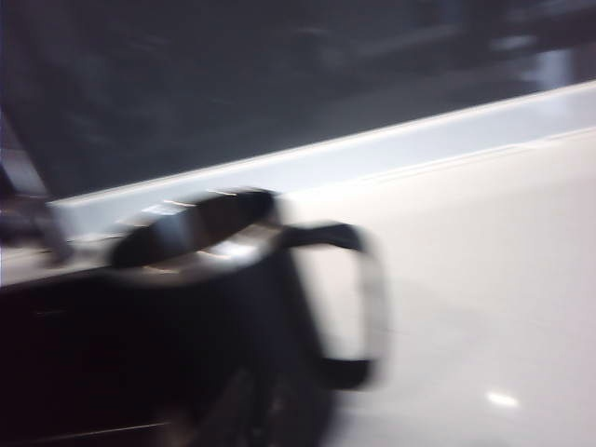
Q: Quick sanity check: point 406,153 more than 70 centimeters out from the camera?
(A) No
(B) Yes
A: (A)
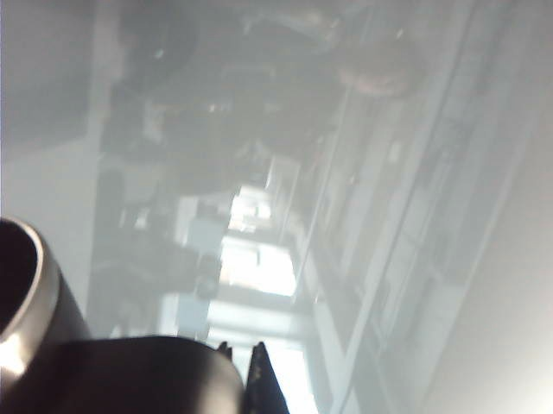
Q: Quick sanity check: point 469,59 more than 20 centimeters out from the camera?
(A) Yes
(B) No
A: (A)
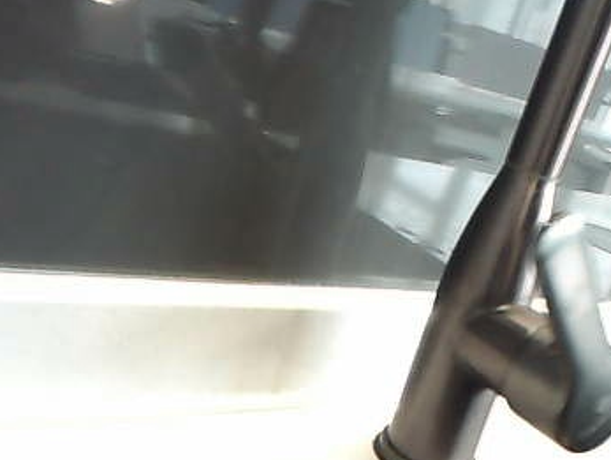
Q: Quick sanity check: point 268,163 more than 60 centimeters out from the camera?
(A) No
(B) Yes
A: (A)
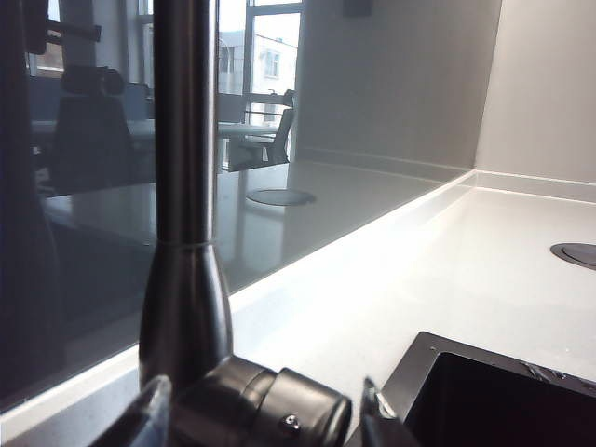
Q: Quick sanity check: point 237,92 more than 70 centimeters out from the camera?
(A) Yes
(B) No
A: (B)
